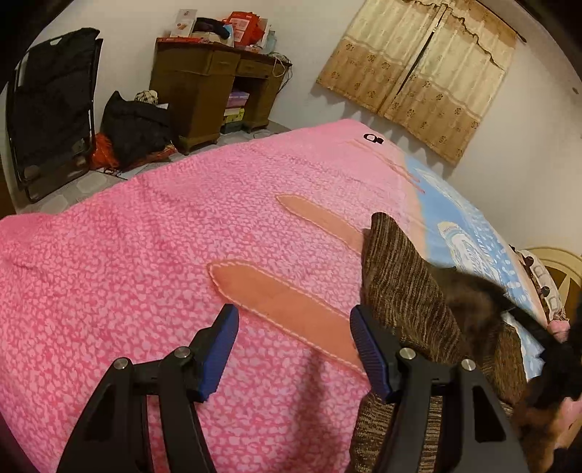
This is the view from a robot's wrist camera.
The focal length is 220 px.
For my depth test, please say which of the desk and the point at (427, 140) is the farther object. point at (427, 140)
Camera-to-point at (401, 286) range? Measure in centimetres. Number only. 18.6
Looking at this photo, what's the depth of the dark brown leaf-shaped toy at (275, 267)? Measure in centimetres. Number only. No dark brown leaf-shaped toy in this image
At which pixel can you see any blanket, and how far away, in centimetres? (127, 291), 10.2 centimetres
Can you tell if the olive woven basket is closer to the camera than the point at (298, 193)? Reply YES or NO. Olive woven basket not found
